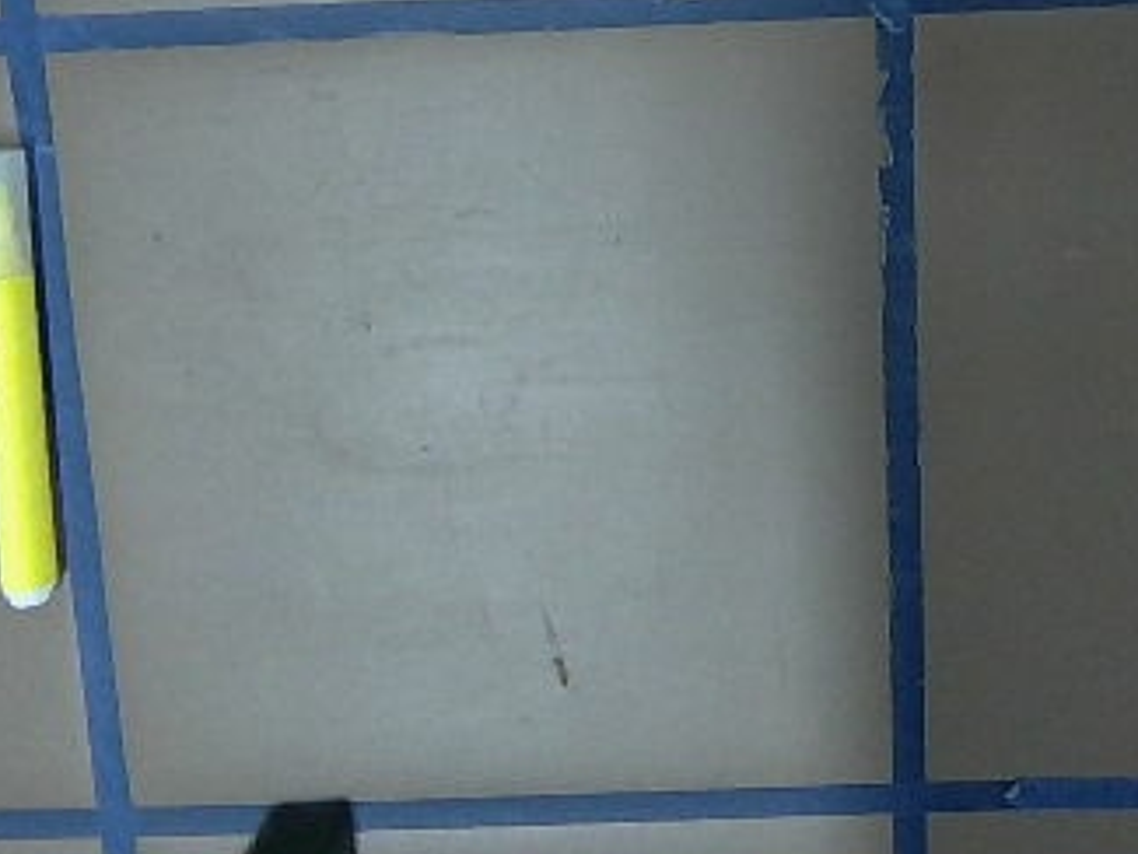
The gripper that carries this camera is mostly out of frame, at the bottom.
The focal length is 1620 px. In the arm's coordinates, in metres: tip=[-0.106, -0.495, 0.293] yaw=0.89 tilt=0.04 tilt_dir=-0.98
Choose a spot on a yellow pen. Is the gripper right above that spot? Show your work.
Yellow pen: pixel (26, 540)
Where the gripper would land: (780, 288)
Error right in the image: about -0.219 m
Error up in the image: about -0.068 m
Image right, in the arm's axes = (cos(yaw), sin(yaw)) = (cos(0.89), sin(0.89)) = (0.629, 0.777)
Image up, in the arm's axes = (-sin(yaw), cos(yaw)) = (-0.777, 0.629)
Move = error right * image right + error up * image up = -0.219 * (0.629, 0.777) + (-0.068) * (-0.777, 0.629) = (-0.085, -0.213) m
New position = tip + move = (-0.106, -0.495) + (-0.085, -0.213) = (-0.191, -0.708) m
Length of the move = sqrt((-0.085)^2 + (-0.213)^2) = 0.229 m
Lined up (within 0.02 m)? 0.229 >= 0.02, so no
